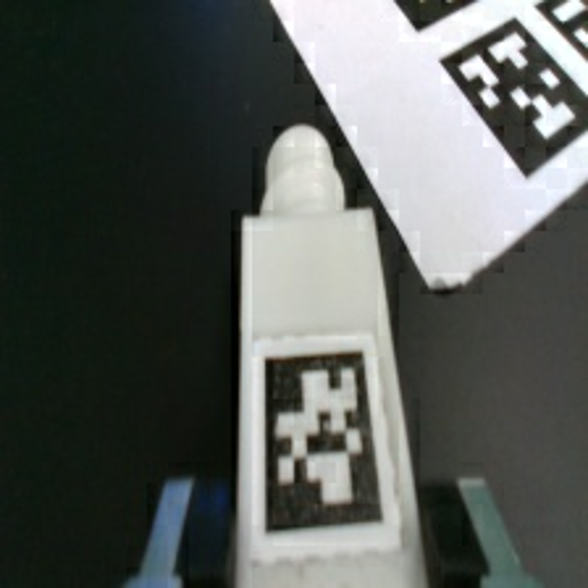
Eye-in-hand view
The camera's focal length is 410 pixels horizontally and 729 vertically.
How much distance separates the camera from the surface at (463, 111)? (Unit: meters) Roughly 0.17 m
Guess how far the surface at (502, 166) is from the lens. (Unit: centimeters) Roughly 16 cm
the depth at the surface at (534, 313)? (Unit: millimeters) Roughly 130 mm
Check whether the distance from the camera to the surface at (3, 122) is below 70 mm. No
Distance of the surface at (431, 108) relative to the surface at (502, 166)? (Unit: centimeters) Roughly 3 cm
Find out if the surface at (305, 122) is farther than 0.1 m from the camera Yes
